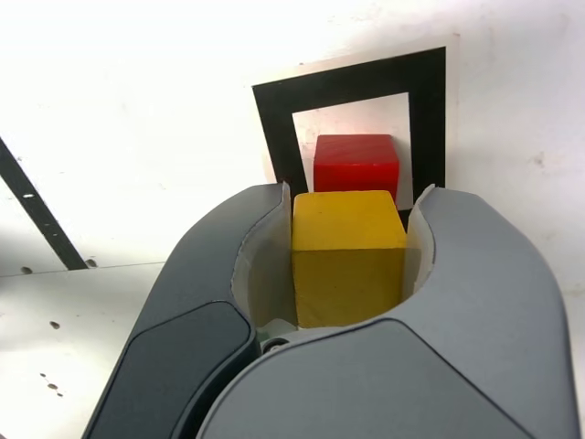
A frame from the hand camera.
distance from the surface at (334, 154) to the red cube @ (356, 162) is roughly 0.6 inches
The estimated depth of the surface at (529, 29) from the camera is 6.4 inches.
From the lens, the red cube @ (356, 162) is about 6.5 inches away.
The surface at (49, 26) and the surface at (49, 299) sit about 9.0 inches from each other.
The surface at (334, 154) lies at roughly 6.9 inches from the camera.
